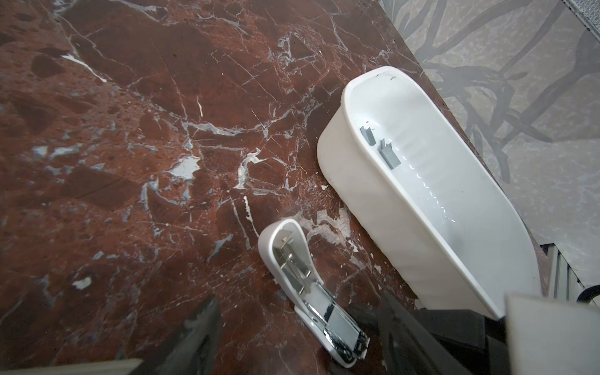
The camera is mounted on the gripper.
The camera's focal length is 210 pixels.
Project the fingertip-to-white tub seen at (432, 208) vector onto the approach axis: how long is it? I need it in m. Number only.
0.17
sideways move needed to align with the white tub? I need it in m. Number only. Count right as positive.
0.18
